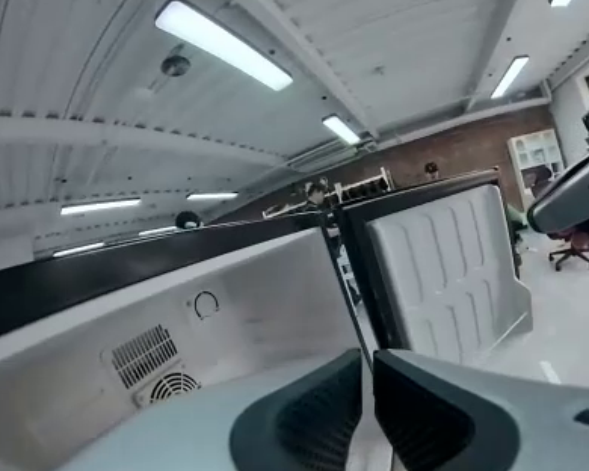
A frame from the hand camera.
- At what distance from the camera does the spot at column 259, row 148 appear, in meters?
- 4.1 m
- Say how far the spot at column 246, row 169 is from the spot at column 311, row 35. [meters]
- 3.3 m
- Distance between the spot at column 349, row 33 and the spot at column 568, row 255 please
[meters]
- 3.5 m
